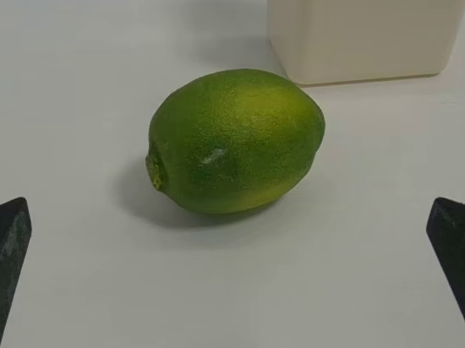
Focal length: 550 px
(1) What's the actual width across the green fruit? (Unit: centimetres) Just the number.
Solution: 8.4
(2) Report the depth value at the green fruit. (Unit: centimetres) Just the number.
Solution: 24.6
